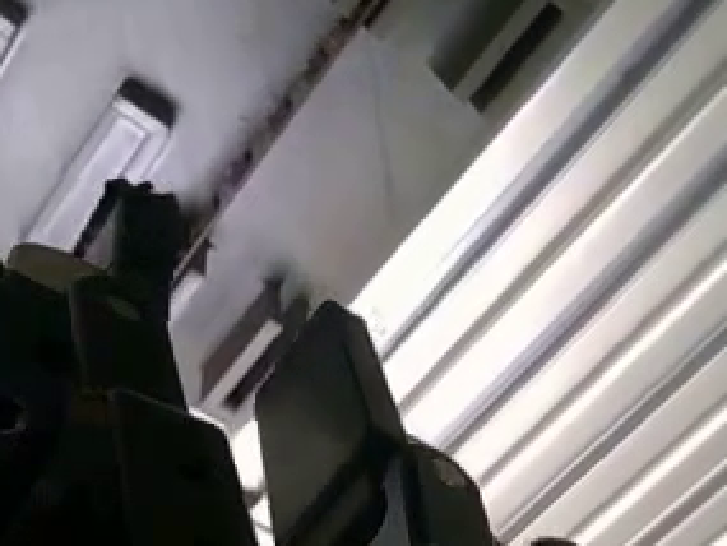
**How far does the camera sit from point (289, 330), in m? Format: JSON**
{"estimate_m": 0.289}

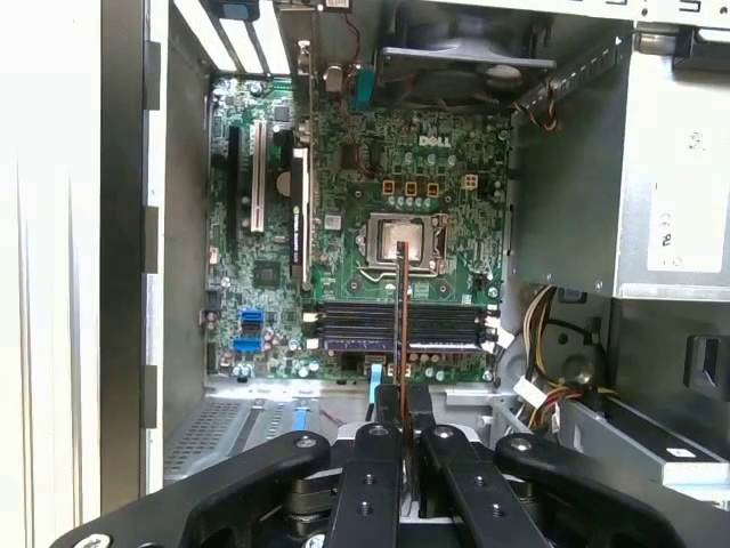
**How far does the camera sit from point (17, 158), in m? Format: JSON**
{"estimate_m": 0.360}

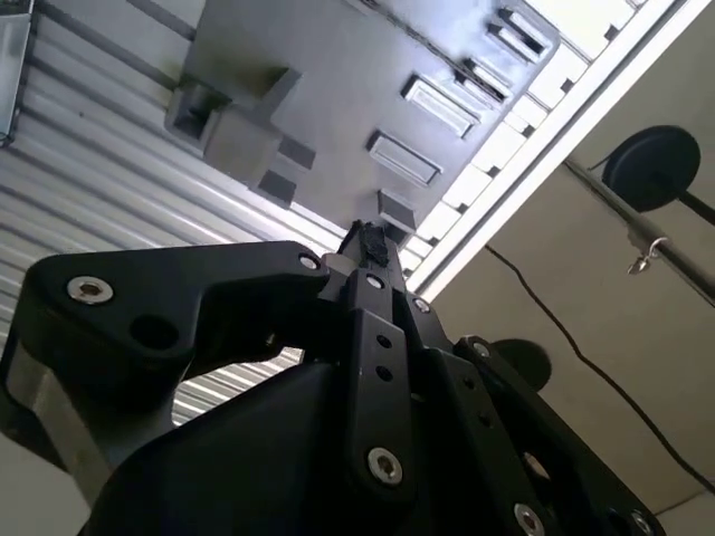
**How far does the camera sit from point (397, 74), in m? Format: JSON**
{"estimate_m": 0.309}

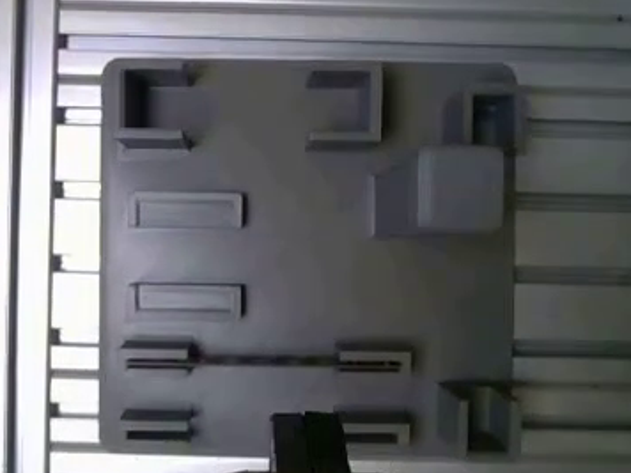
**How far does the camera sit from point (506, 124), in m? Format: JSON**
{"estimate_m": 0.346}

